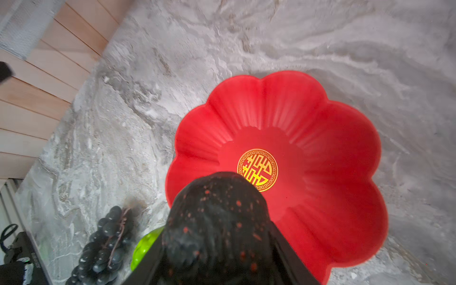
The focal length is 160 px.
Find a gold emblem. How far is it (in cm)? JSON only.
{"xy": [257, 164], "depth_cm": 24.1}
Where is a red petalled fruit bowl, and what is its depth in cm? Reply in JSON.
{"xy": [268, 130], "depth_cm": 25.0}
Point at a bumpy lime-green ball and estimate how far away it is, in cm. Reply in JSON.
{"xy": [140, 248], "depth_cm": 20.4}
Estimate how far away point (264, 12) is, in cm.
31.9
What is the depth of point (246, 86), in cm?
23.8
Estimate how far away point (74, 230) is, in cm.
33.9
